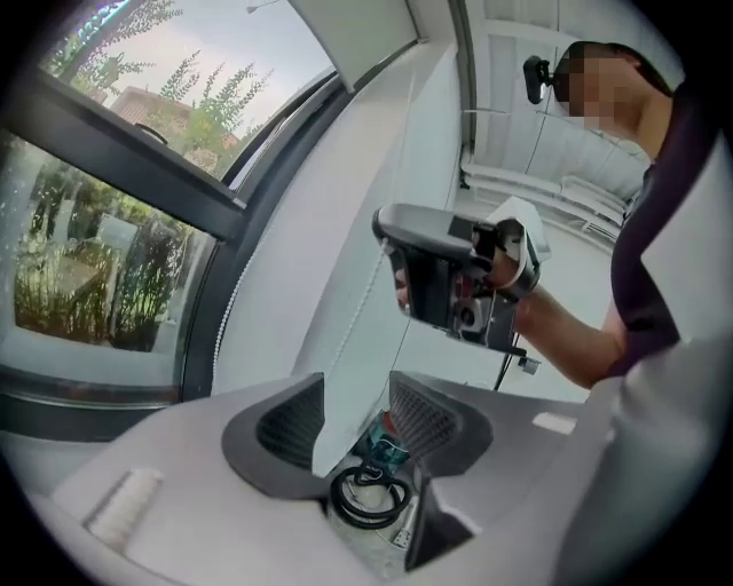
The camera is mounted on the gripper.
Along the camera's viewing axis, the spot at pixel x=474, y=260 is 12.1 centimetres out.
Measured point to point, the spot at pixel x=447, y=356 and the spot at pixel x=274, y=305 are 133.3 centimetres apart.
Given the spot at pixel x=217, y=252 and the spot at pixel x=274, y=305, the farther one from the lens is the spot at pixel x=217, y=252.
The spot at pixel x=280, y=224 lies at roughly 32.4 centimetres from the camera.
